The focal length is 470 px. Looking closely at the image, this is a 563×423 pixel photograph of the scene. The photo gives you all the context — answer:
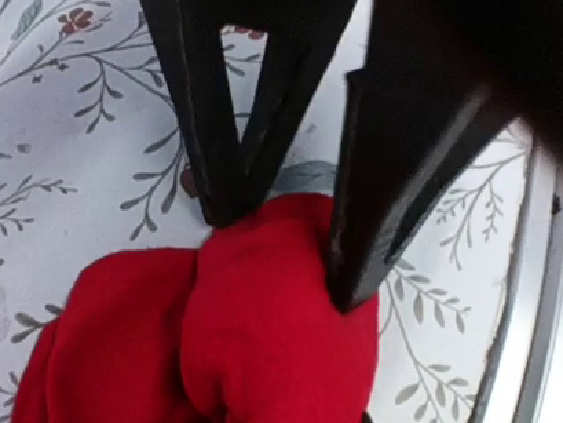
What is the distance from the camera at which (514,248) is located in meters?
0.144

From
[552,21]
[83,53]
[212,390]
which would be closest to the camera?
[552,21]

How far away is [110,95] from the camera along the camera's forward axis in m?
0.148

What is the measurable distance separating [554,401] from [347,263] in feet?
0.297

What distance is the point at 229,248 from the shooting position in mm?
109

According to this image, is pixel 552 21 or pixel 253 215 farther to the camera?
pixel 253 215

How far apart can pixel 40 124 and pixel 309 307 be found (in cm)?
10.8

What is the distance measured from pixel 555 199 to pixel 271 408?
5.63 inches

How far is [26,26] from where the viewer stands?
0.158 metres

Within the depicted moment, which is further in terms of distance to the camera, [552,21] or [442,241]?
[442,241]

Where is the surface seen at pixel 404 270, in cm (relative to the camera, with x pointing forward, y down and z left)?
(13.4, 1.8, -3.6)

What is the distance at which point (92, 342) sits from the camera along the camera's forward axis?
0.320 ft

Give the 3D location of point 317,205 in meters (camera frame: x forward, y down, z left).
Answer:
(0.110, -0.001, -0.008)

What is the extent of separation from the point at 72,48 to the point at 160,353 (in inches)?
4.69

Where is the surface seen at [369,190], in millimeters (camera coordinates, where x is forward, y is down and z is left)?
(78, -3, -15)

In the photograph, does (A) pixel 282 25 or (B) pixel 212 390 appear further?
(A) pixel 282 25

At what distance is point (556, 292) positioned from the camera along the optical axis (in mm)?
139

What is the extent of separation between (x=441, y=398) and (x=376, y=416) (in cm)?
2.0

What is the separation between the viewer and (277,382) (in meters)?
0.077

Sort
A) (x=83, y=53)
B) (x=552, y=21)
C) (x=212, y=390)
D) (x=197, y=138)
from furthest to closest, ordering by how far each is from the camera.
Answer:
(x=83, y=53), (x=197, y=138), (x=212, y=390), (x=552, y=21)

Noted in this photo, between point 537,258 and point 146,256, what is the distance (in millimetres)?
125

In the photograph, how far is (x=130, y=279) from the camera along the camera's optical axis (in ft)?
0.364

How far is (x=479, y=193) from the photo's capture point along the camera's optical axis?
153 millimetres
